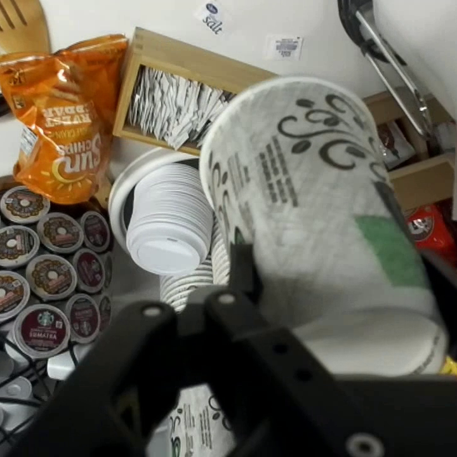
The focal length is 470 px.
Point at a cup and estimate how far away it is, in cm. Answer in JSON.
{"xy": [296, 186], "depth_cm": 16.1}
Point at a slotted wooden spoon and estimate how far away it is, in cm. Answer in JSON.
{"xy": [11, 23], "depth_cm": 43.1}
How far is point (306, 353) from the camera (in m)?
0.094
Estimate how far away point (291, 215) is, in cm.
15.4
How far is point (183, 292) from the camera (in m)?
0.495
